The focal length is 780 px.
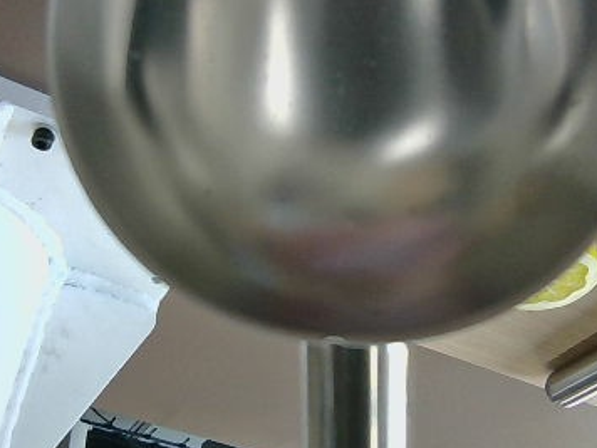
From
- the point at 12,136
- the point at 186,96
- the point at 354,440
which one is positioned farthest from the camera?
the point at 12,136

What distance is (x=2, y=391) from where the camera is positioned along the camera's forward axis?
1.274ft

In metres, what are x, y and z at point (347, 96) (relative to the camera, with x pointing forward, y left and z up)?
(0.108, -0.007, 0.018)

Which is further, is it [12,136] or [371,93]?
[12,136]

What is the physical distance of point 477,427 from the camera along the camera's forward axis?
619 millimetres

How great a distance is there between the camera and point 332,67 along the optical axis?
0.355 ft

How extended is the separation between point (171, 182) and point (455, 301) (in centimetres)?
4.4

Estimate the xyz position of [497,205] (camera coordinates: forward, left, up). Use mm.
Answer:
(112, -29, 3)

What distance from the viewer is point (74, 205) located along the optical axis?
1.344 ft

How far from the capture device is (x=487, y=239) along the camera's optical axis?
11.1 cm

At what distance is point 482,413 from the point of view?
0.600 m

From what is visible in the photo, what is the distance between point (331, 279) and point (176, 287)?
2.4 centimetres

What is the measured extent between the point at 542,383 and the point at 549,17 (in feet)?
1.461

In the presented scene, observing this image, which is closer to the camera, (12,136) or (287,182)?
(287,182)

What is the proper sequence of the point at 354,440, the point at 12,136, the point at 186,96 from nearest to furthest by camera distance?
the point at 354,440, the point at 186,96, the point at 12,136

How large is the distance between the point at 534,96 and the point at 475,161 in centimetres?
1.6

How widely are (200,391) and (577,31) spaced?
1.667 ft

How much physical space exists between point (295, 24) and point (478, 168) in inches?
1.30

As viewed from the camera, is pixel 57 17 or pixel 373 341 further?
pixel 57 17

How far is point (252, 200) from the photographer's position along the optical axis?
0.350 ft

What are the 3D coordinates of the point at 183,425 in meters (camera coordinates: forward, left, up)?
(0.641, 0.095, -0.167)

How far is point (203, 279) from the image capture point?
4.29 inches

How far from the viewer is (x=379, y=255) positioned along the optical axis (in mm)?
105
